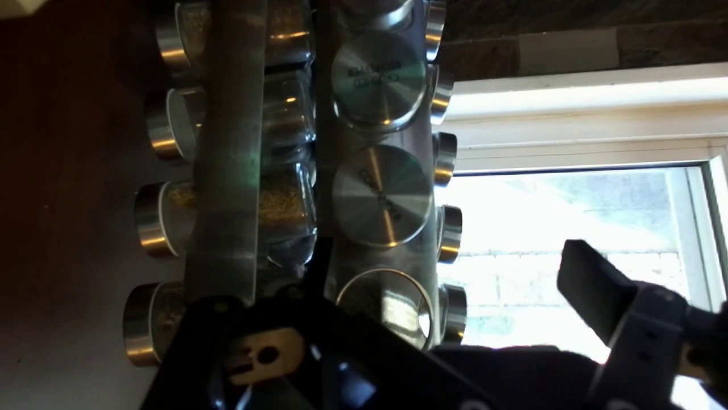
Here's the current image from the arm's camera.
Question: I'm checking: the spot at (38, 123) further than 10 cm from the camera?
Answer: yes

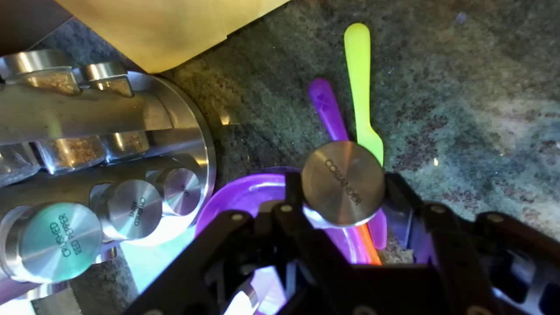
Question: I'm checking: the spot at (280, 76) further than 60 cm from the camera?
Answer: no

